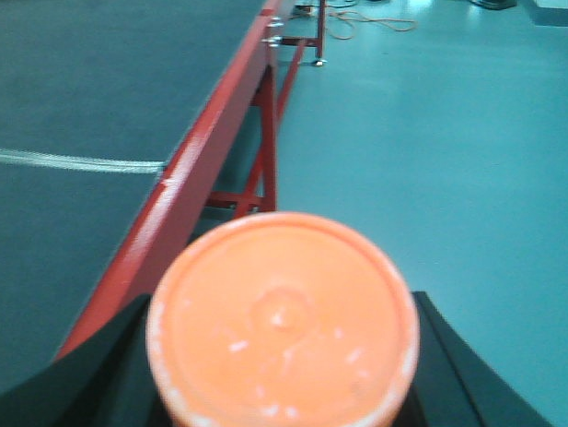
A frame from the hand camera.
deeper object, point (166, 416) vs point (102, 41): point (102, 41)
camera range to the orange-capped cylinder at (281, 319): 0.09 meters
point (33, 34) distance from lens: 1.05 meters
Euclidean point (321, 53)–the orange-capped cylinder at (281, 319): 2.54 meters
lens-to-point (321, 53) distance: 2.47 meters
